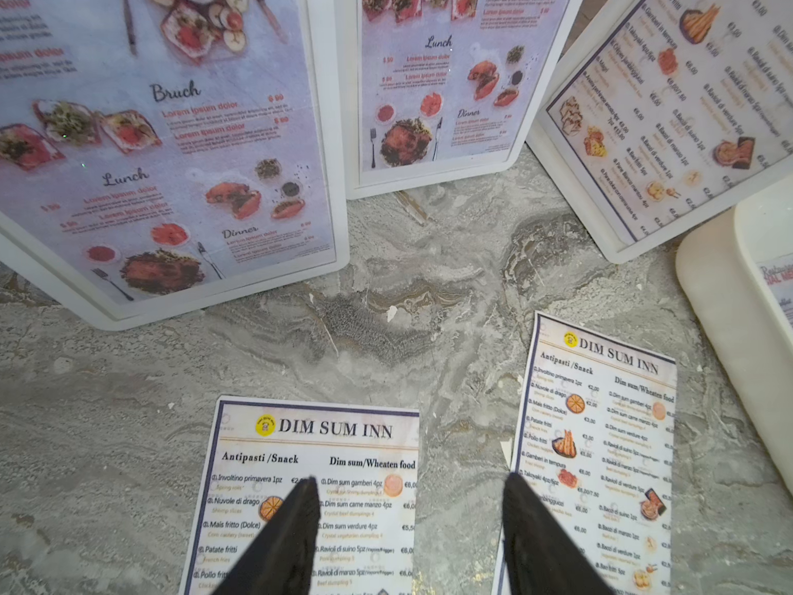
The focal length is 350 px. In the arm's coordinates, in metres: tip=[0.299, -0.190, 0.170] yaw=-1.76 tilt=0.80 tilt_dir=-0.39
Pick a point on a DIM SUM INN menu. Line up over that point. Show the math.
DIM SUM INN menu: at (591, 459)
Going straight down, the gripper lands at: (364, 442)
Offset right in the picture ≈ 0.178 m
Offset up in the picture ≈ -0.014 m
Picture right, in the arm's axes = (cos(yaw), sin(yaw)) = (cos(-1.76), sin(-1.76)) = (-0.188, -0.982)
Picture up, in the arm's axes = (-sin(yaw), cos(yaw)) = (0.982, -0.188)
Move = offset right × picture right + offset up × picture up = 0.178 × (-0.188, -0.982) + (-0.014) × (0.982, -0.188) = (-0.047, -0.172) m
Target = tip + move = (0.299, -0.190) + (-0.047, -0.172) = (0.252, -0.362) m
Distance to move = √((-0.047)² + (-0.172)²) = 0.178 m
Already lined up (within 0.02 m)? 0.178 ≥ 0.02, so no
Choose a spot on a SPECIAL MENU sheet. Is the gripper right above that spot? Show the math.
SPECIAL MENU sheet: at (735, 67)
Going straight down, the gripper lands at: (364, 442)
Offset right in the picture ≈ 0.215 m
Offset up in the picture ≈ 0.213 m
Picture right, in the arm's axes = (cos(yaw), sin(yaw)) = (cos(-1.76), sin(-1.76)) = (-0.188, -0.982)
Picture up, in the arm's axes = (-sin(yaw), cos(yaw)) = (0.982, -0.188)
Move = offset right × picture right + offset up × picture up = 0.215 × (-0.188, -0.982) + 0.213 × (0.982, -0.188) = (0.169, -0.251) m
Target = tip + move = (0.299, -0.190) + (0.169, -0.251) = (0.468, -0.441) m
Distance to move = √(0.169² + (-0.251)²) = 0.303 m
Lined up (within 0.02 m)? 0.303 ≥ 0.02, so no
